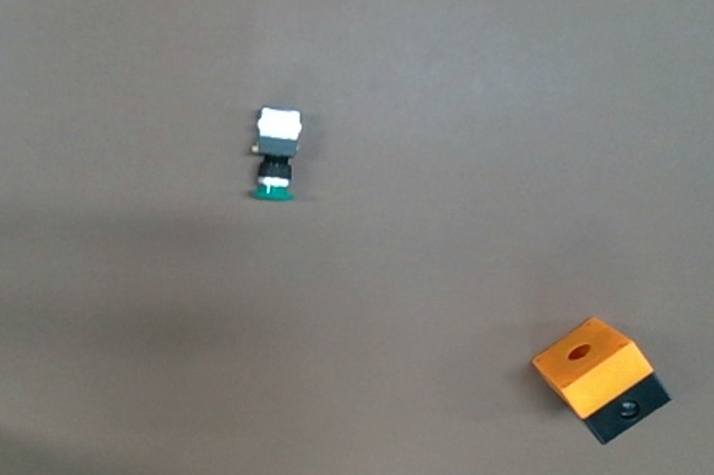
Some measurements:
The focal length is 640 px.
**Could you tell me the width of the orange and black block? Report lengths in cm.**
About 7.1 cm.

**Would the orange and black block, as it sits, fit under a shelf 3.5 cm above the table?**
no

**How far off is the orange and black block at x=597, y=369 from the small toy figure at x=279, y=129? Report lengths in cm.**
I'd say 33.1 cm.

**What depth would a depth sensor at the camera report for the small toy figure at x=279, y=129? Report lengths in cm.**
53.7 cm, roughly.

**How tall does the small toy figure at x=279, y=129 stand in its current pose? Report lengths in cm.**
I'd say 2.9 cm.

